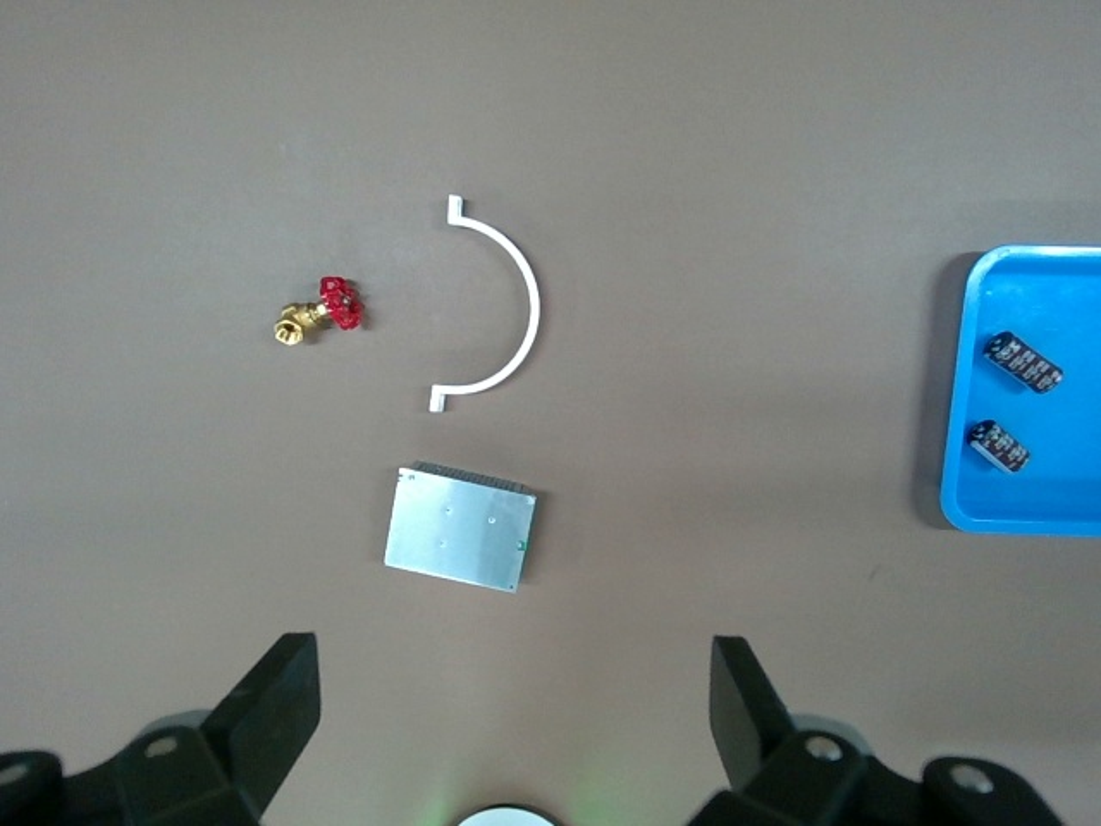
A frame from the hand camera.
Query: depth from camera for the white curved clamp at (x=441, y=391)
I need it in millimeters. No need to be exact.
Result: 622
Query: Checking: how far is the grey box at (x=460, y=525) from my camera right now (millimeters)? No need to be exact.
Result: 628
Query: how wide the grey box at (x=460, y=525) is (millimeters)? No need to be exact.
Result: 130
